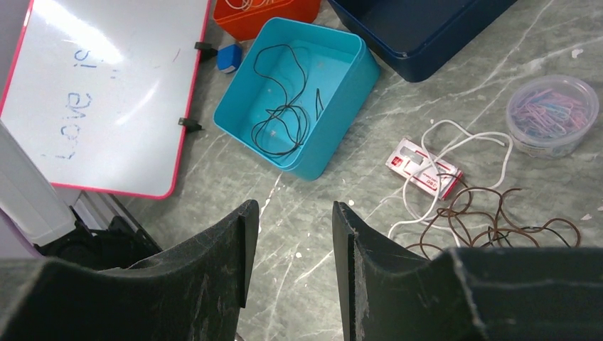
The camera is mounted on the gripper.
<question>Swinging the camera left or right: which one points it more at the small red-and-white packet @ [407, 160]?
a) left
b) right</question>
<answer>b</answer>
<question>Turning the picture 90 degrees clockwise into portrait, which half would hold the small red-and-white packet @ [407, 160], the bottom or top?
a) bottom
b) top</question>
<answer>a</answer>
